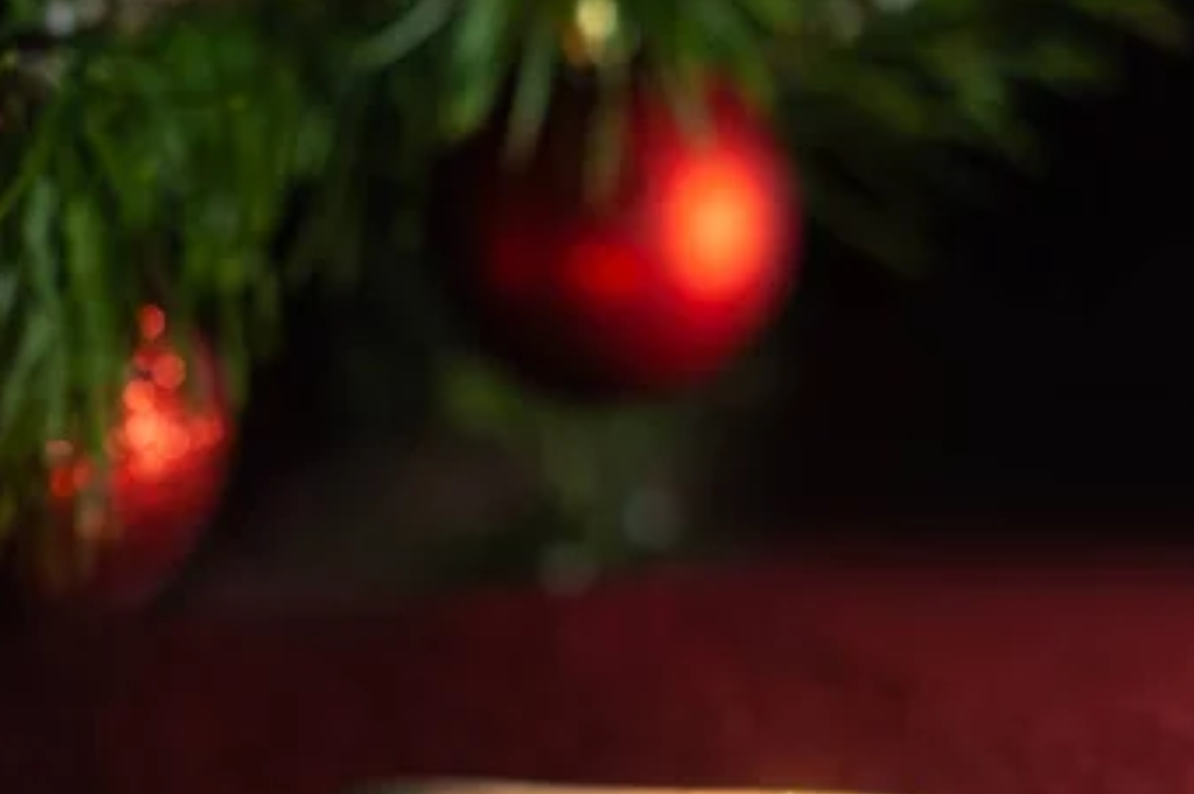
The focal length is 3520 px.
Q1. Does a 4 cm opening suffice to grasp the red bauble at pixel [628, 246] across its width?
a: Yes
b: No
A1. b

